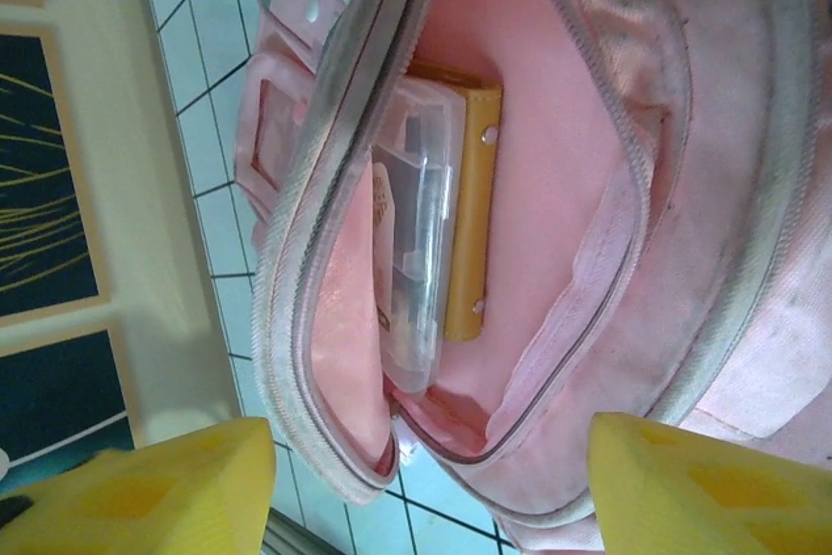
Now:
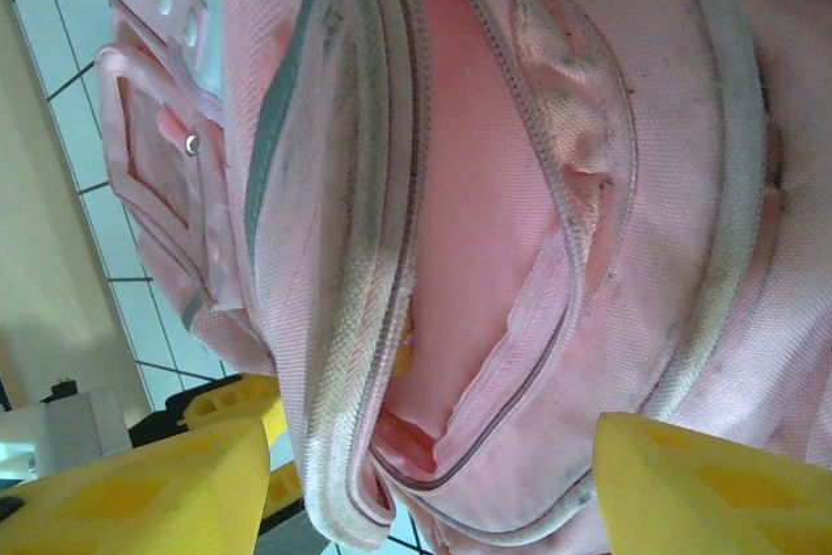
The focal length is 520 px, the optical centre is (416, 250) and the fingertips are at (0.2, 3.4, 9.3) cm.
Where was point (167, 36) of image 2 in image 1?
[312, 40]
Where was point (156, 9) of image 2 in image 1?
[305, 19]
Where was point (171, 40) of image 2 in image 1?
[315, 43]
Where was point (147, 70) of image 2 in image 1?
[292, 71]
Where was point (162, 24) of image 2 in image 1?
[308, 30]
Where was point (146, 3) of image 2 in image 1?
[296, 15]
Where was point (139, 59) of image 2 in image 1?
[286, 63]
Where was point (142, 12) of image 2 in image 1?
[292, 23]
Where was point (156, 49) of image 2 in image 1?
[302, 52]
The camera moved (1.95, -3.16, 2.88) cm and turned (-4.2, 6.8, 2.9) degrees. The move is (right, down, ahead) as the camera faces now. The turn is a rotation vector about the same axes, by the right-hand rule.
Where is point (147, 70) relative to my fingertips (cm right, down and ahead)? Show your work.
In image 1: (292, 71)
Lens distortion: small
Corrected for the turn = (292, 71) rotated by (4.2, -6.8, -2.9) degrees = (209, 28)
Parallax in x = 209 - 147 = 62 px
Pixels from centre = 209 - 416 = -207 px
Depth = (focal length * move right - pixels from centre * move ahead) / parallax = (520 * 1.95 - (-207) * 2.88) / 62 = (1014 - (-596.16)) / 62 = 1610.16 / 62 = 26.0 cm
Right of the camera: about -13.6 cm
Down from the camera: about -9.1 cm
Offset = (right, down, depth) - fingertips = (-13.6, -9.1, 26.0) - (0.2, 3.4, 9.3) = (-13.8, -12.5, 16.7) cm
Between the fingers? no
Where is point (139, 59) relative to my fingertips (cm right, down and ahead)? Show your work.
In image 1: (286, 63)
Lens distortion: small
Corrected for the turn = (286, 63) rotated by (4.2, -6.8, -2.9) degrees = (202, 19)
Parallax in x = 202 - 139 = 63 px
Pixels from centre = 202 - 416 = -214 px
Depth = (focal length * move right - pixels from centre * move ahead) / parallax = (520 * 1.95 - (-214) * 2.88) / 63 = (1014 - (-616.32)) / 63 = 1630.32 / 63 = 25.9 cm
Right of the camera: about -14.0 cm
Down from the camera: about -9.6 cm
Offset = (right, down, depth) - fingertips = (-14.0, -9.6, 25.9) - (0.2, 3.4, 9.3) = (-14.2, -13.0, 16.6) cm
Between the fingers? no
